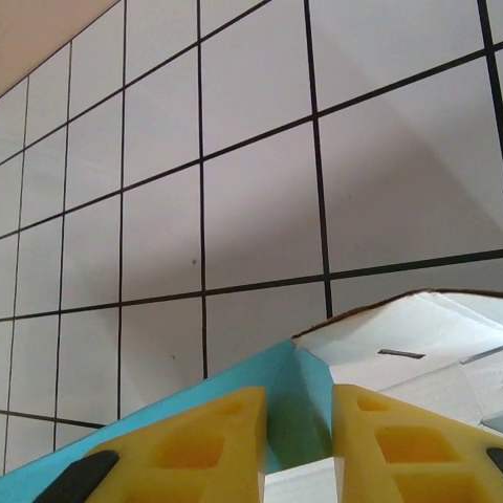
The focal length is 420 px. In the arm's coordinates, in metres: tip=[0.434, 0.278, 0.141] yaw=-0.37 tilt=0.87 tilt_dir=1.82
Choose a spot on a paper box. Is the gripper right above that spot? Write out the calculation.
Paper box: pixel (452, 353)
Where the gripper would land: (450, 372)
Offset right in the image ≈ 0.004 m
Offset up in the image ≈ 0.009 m
Image right, in the arm's axes = (cos(yaw), sin(yaw)) = (cos(-0.37), sin(-0.37)) = (0.932, -0.362)
Image up, in the arm's axes = (-sin(yaw), cos(yaw)) = (0.362, 0.932)
Move = offset right * image right + offset up * image up = 0.004 * (0.932, -0.362) + 0.009 * (0.362, 0.932) = (0.007, 0.007) m
New position = tip + move = (0.434, 0.278) + (0.007, 0.007) = (0.441, 0.285) m
Length of the move = sqrt(0.007^2 + 0.007^2) = 0.010 m
Lined up (within 0.02 m)? 0.010 < 0.02, so yes
